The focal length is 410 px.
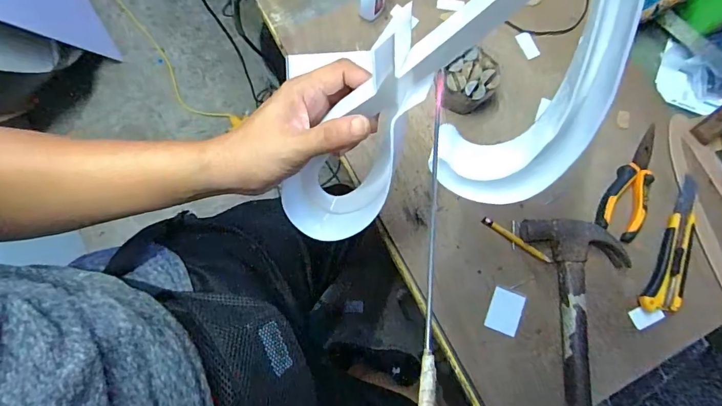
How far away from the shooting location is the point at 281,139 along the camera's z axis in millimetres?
298

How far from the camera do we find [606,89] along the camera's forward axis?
237 mm

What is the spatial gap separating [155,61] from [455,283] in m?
1.261

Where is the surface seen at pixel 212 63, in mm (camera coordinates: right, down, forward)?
(-492, -465, 1353)

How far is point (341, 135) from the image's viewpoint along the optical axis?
0.941 feet

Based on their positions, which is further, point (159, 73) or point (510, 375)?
point (159, 73)

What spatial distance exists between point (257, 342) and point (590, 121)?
343mm

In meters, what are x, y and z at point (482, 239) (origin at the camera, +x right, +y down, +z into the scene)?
(0.153, 0.046, 0.512)

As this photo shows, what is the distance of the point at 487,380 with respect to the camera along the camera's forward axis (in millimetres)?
480

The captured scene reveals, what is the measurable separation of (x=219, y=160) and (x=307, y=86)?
0.292ft

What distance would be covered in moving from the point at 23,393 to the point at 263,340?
20.1 cm

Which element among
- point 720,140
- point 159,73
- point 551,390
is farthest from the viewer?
point 159,73

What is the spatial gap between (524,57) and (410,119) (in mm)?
184

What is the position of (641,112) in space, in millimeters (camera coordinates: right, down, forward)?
(377, -121, 546)

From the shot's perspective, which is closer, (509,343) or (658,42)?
(509,343)

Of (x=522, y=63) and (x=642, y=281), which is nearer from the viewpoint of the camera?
(x=642, y=281)

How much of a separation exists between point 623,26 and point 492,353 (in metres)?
0.382

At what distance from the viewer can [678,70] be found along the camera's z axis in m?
0.576

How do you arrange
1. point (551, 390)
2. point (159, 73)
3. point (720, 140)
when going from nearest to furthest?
1. point (551, 390)
2. point (720, 140)
3. point (159, 73)

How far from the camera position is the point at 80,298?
1.053ft

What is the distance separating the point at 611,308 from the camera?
49.8 cm

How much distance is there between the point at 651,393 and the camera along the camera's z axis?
0.657 meters

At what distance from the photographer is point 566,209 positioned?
1.682 ft
